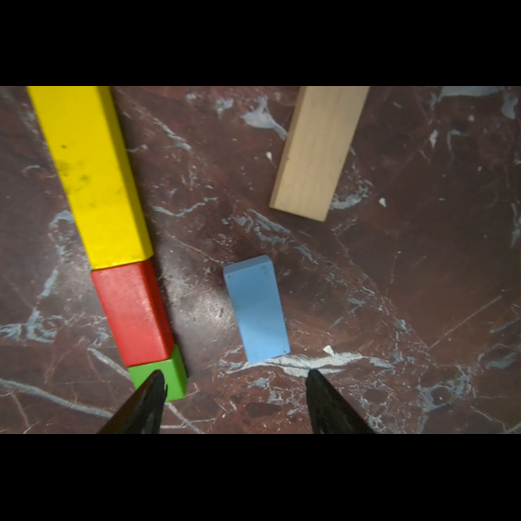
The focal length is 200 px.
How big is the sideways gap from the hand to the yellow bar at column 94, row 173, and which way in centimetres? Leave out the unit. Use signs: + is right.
-6.9

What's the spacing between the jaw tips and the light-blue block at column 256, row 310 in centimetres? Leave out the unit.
4.0

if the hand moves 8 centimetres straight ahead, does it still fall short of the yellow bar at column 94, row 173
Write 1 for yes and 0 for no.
0

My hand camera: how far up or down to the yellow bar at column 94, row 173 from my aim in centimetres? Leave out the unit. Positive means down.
-8.0

